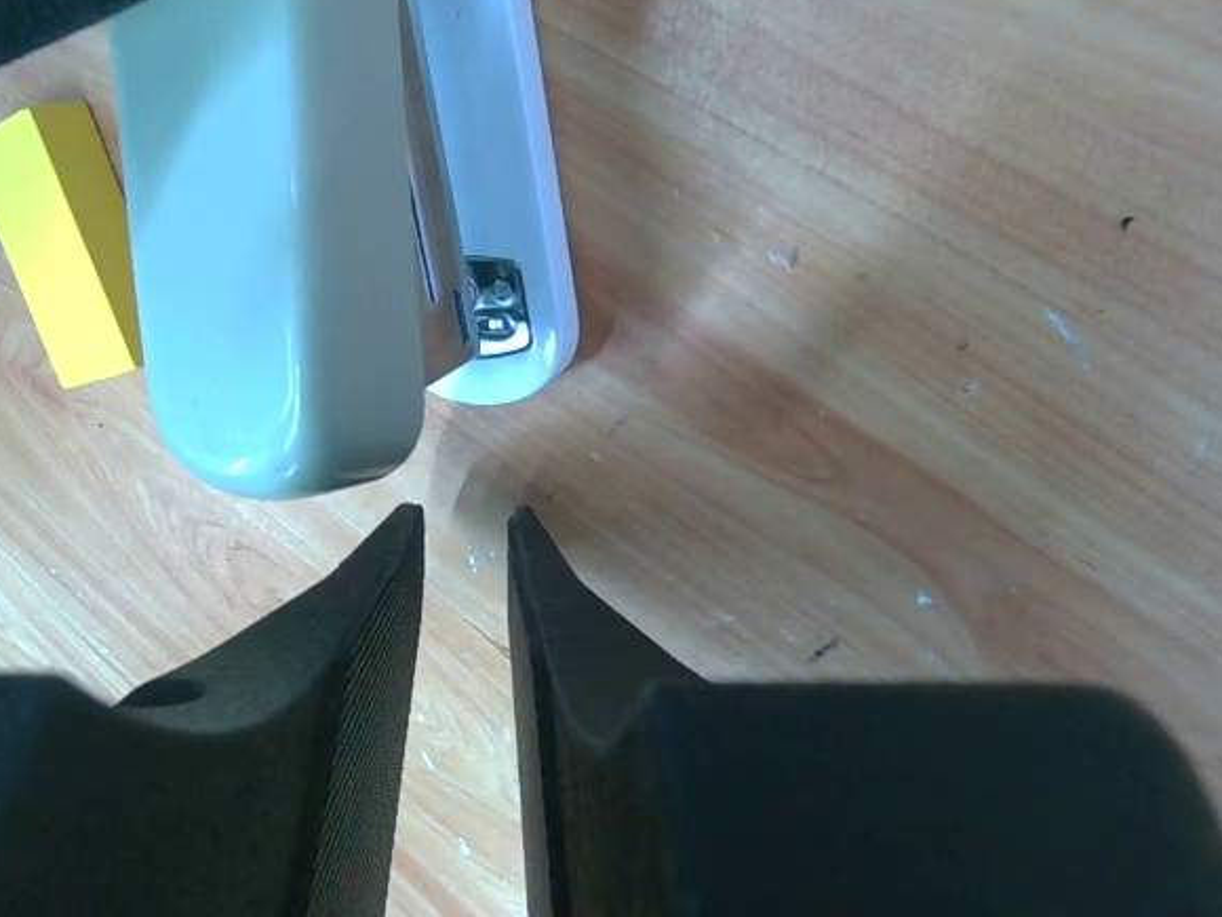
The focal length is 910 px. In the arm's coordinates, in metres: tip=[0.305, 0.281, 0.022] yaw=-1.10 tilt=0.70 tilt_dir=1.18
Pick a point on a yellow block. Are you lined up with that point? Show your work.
Yellow block: pixel (41, 167)
Spot straight below the gripper: (485, 508)
Gap right in the picture ≈ -0.085 m
Gap up in the picture ≈ 0.054 m
Picture right, in the arm's axes = (cos(yaw), sin(yaw)) = (cos(-1.10), sin(-1.10)) = (0.454, -0.891)
Picture up, in the arm's axes = (-sin(yaw), cos(yaw)) = (0.891, 0.454)
Move = gap right × picture right + gap up × picture up = -0.085 × (0.454, -0.891) + 0.054 × (0.891, 0.454) = (0.010, 0.100) m
New position = tip + move = (0.305, 0.281) + (0.010, 0.100) = (0.315, 0.381) m
Length of the move = √(0.010² + 0.100²) = 0.100 m
Lined up (within 0.02 m)? 0.100 ≥ 0.02, so no
